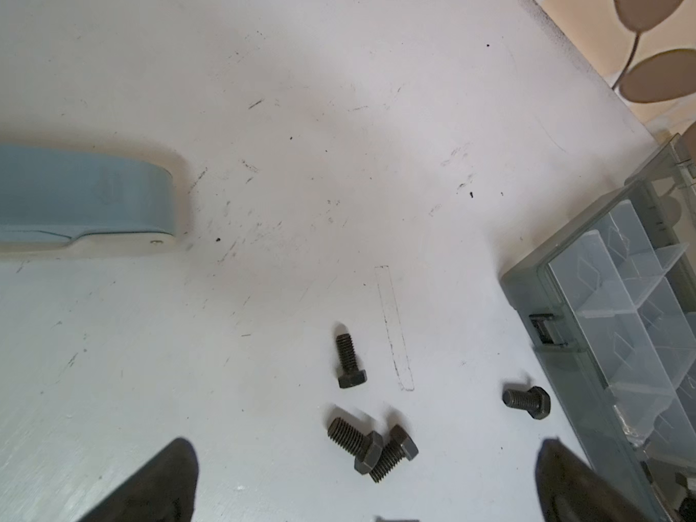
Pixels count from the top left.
### Where should a robot be, right or left of the short black bolt @ <530, 400>, to pull it away from the side edge of the picture it's nearest? Return JSON.
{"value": "left"}

### If the short black bolt @ <530, 400> slid straight away from the gripper, which way would it move across this image, left or right? Return JSON.
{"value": "right"}

